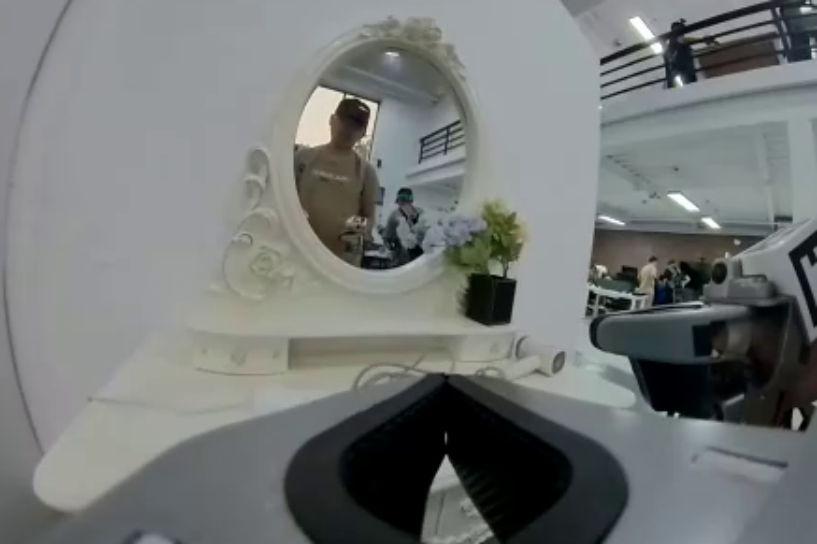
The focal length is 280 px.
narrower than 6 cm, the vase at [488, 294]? No
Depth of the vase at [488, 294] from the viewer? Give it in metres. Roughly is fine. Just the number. 0.71
